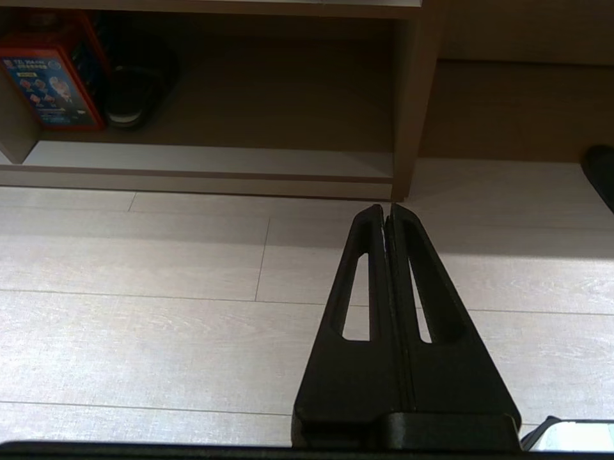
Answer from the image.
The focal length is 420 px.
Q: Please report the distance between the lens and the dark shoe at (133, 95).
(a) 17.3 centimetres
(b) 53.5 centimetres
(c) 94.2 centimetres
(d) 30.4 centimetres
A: (c)
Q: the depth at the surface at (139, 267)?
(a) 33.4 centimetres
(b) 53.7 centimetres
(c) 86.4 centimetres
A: (c)
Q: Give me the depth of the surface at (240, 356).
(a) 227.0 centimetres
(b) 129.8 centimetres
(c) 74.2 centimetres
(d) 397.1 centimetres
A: (c)
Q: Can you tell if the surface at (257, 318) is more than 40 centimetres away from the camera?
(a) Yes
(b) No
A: (a)
